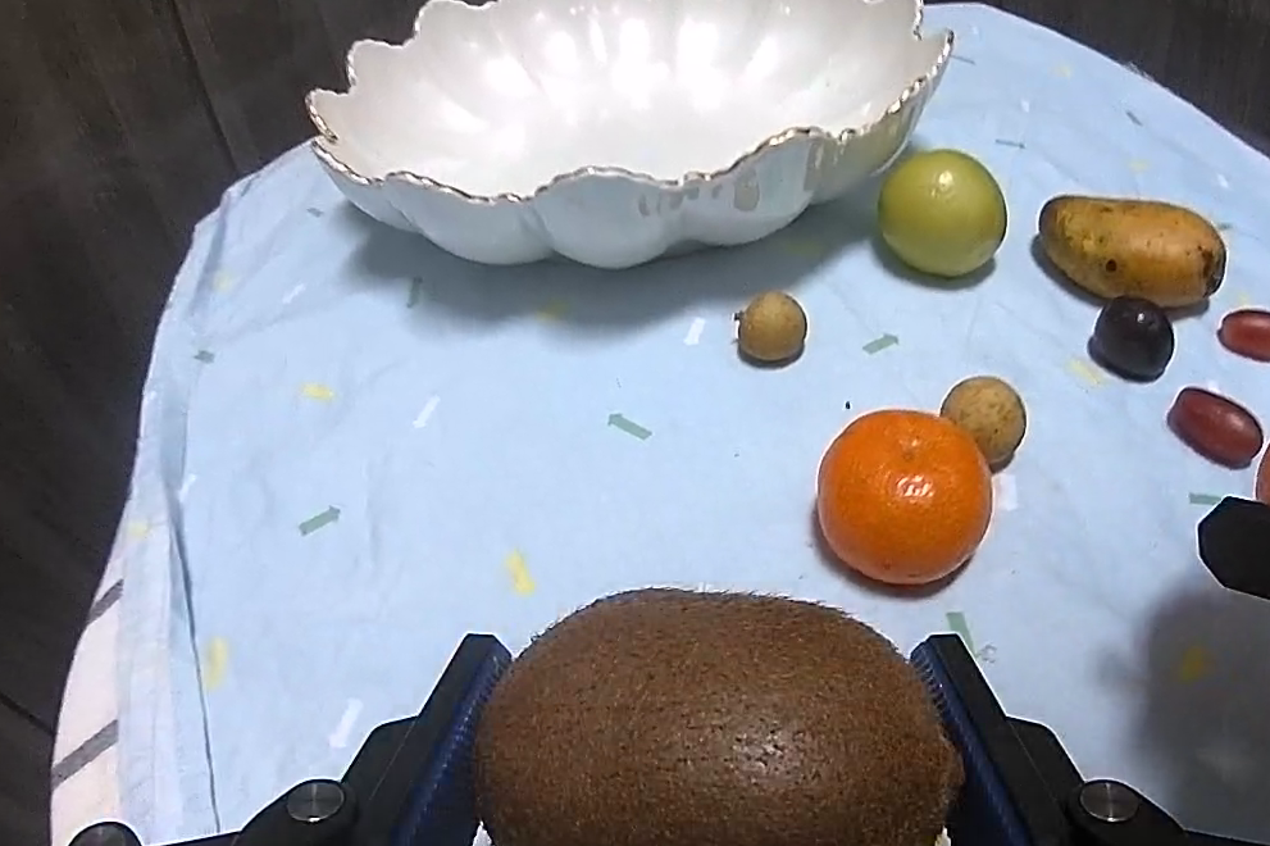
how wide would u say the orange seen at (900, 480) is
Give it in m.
0.04m
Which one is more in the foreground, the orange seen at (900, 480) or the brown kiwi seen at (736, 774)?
The brown kiwi
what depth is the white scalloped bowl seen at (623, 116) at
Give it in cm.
38cm
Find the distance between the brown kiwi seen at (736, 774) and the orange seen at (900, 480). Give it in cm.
12cm
